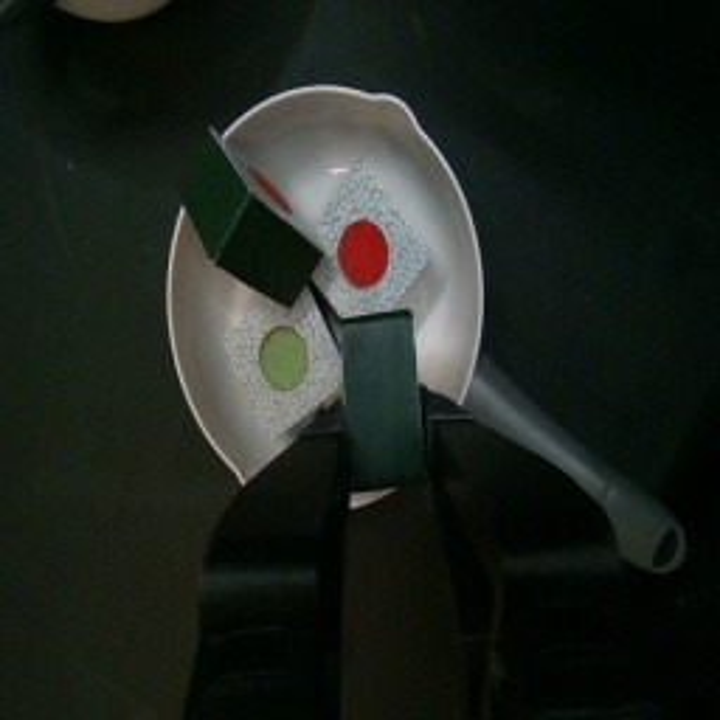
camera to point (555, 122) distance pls approx. 0.167 m
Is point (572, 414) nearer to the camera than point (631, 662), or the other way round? point (631, 662)
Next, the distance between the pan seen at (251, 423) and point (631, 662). approx. 0.139 m
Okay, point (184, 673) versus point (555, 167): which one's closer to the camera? point (555, 167)
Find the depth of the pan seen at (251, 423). approx. 0.175 m
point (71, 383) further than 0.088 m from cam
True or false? true
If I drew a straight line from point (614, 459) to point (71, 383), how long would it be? approx. 0.232 m
